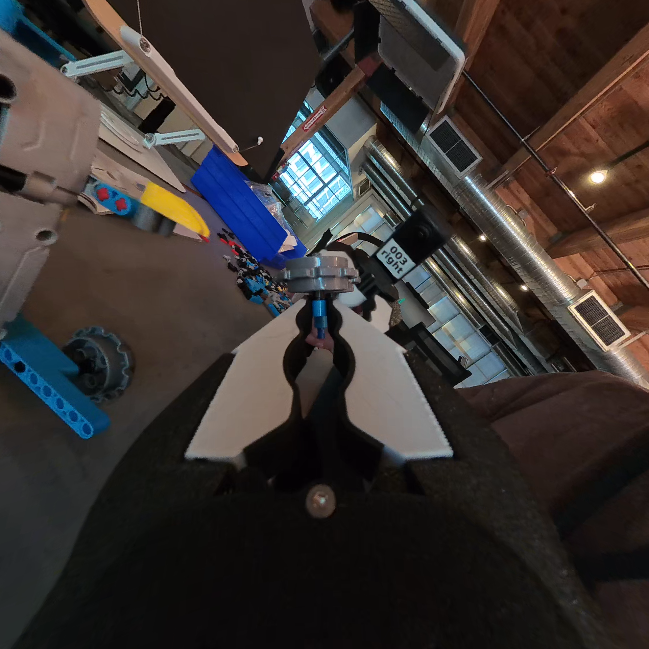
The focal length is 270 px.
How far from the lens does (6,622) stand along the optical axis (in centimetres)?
8.4

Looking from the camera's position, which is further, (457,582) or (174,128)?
(174,128)

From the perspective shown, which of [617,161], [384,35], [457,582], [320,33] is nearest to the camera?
[457,582]

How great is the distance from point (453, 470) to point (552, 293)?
436.0 cm

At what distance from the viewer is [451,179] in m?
3.42

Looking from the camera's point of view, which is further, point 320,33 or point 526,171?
point 320,33

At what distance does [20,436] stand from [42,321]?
0.07 m

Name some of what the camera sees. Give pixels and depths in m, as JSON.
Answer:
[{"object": "blue bin", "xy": [242, 207], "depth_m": 0.643}, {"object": "blue beam", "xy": [45, 386], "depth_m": 0.115}, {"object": "gears", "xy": [321, 276], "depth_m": 0.124}, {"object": "grey wheel", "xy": [95, 365], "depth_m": 0.136}]

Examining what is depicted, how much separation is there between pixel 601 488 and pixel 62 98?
42.0 centimetres

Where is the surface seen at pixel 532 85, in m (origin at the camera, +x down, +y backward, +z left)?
(-2.361, -2.692, -2.057)

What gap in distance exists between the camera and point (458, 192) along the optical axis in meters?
3.51

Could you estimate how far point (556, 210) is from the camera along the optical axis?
3453 mm

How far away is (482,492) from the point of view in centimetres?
5.6

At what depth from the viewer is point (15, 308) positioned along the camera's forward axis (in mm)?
110

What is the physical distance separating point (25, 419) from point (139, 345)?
0.08 meters

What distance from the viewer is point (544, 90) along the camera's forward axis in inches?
103.89

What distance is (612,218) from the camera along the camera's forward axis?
3001mm

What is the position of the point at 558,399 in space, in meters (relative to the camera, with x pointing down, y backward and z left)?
(0.092, -0.333, -0.287)
